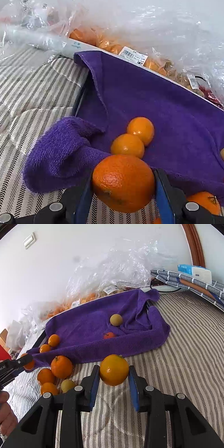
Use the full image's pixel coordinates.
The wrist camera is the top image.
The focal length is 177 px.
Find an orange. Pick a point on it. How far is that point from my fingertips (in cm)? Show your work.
Where the fingertips would meet: pixel (123, 173), depth ≈ 13.1 cm
Orange: pixel (123, 183), depth ≈ 9.7 cm
Ahead = object depth − fingertip depth = 9.7 − 13.1 = -3.4 cm
Right of the fingertips ≈ 0.0 cm
Down from the fingertips ≈ -0.3 cm
Distance = √(ahead² + right² + down²) = √((-3.4)² + 0.0² + (-0.3)²) = 3.4 cm
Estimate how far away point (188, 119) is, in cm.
30.5
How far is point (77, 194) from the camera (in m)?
0.084
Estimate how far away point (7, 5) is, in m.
0.185
